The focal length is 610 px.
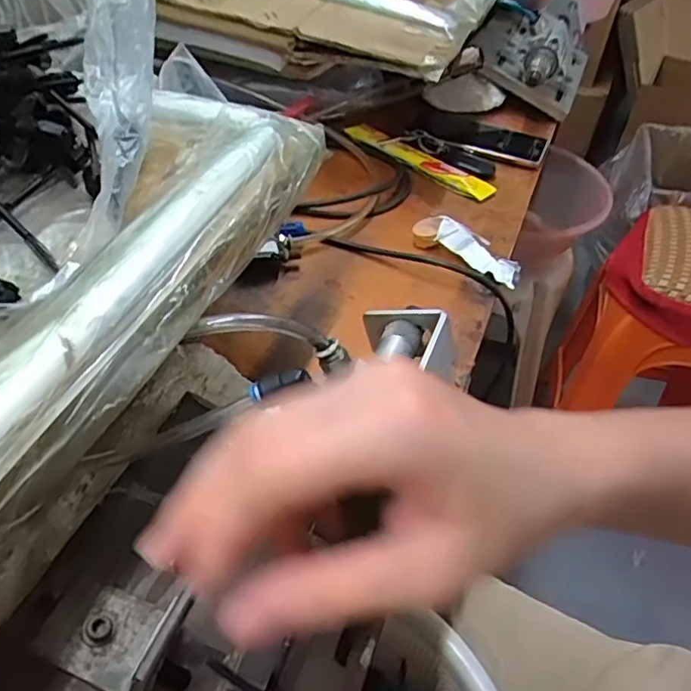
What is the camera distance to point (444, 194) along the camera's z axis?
64.4cm

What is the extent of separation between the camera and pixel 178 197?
315 millimetres

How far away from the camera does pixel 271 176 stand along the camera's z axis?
35.4cm

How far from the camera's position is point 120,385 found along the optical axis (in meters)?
0.247

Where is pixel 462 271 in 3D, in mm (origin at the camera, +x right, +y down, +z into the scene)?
(102, -65, 531)

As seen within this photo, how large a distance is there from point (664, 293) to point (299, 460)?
900 millimetres

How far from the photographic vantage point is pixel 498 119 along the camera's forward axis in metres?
0.781

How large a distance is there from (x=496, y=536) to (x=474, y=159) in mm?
584

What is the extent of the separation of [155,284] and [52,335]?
0.053m

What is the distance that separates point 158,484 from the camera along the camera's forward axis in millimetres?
304

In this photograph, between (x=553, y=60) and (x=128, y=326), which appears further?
(x=553, y=60)

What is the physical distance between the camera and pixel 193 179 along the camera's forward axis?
331 mm

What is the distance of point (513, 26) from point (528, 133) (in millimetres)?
203

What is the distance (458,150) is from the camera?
70.3 centimetres

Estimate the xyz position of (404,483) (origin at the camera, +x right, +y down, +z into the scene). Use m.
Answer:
(0.016, 0.038, 0.168)

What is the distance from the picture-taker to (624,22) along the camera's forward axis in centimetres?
187.3

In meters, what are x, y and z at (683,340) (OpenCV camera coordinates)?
(0.519, -0.008, 0.931)

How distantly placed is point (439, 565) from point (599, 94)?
7.187ft

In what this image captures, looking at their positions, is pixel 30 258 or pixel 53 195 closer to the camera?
pixel 30 258

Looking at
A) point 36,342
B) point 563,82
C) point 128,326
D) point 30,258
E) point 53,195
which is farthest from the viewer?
point 563,82

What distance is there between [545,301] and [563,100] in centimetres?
40.4

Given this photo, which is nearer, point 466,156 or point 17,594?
point 17,594

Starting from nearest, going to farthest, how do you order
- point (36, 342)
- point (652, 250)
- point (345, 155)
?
point (36, 342) < point (345, 155) < point (652, 250)
